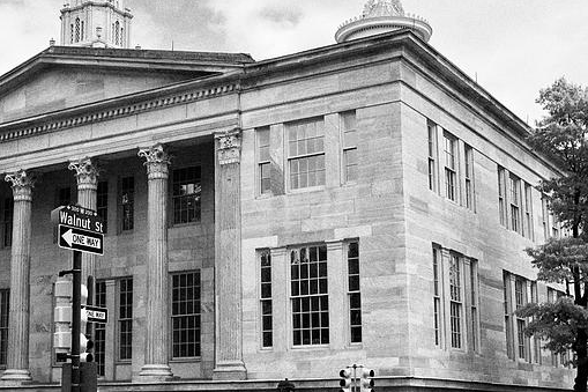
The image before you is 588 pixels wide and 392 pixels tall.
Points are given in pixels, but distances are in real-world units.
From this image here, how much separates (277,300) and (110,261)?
30.6 ft

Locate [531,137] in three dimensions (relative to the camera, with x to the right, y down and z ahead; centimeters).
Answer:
(815, -201, 3356)

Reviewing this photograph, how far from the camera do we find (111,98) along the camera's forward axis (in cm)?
3623

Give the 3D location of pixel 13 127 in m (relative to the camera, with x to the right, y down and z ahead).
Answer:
(-11.59, -2.83, 38.96)

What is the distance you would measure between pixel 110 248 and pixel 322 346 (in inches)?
458

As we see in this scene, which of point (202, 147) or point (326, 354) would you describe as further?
point (202, 147)

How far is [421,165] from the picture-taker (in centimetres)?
3159

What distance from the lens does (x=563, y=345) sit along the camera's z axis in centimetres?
3133

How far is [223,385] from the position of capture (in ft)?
103

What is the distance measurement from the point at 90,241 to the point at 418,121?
60.7 ft

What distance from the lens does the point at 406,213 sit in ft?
98.2

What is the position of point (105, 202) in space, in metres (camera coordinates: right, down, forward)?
(-7.73, 0.28, 38.88)

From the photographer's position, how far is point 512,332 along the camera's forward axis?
126 ft

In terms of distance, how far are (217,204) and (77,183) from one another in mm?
7036

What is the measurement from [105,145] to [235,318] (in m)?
9.23

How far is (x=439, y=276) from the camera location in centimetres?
3207

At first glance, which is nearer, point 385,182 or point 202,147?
point 385,182

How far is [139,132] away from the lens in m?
35.7

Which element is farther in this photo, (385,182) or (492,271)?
(492,271)

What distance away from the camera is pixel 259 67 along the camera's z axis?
33.0 metres

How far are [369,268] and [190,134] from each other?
874 cm
